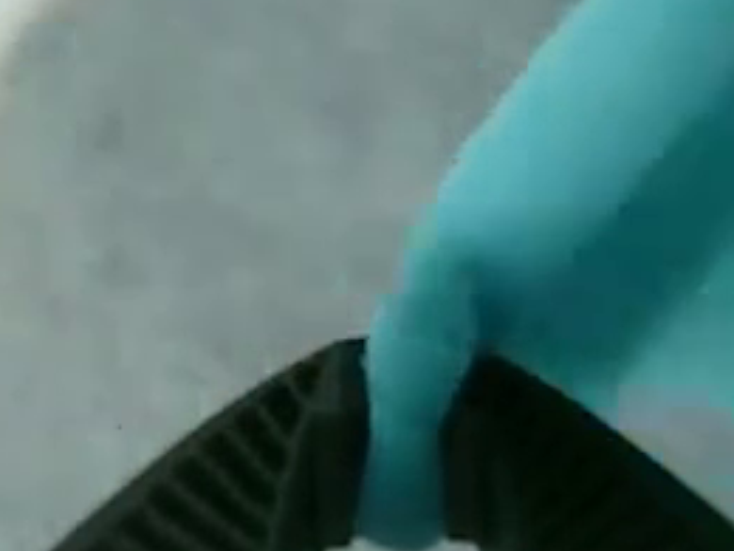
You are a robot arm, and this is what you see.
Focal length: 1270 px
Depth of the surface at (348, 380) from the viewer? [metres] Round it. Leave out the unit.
0.13
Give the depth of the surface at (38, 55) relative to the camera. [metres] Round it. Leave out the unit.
0.32
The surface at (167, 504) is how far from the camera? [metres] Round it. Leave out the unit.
0.11
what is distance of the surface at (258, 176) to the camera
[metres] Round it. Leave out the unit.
0.27
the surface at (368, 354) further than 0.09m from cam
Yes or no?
yes
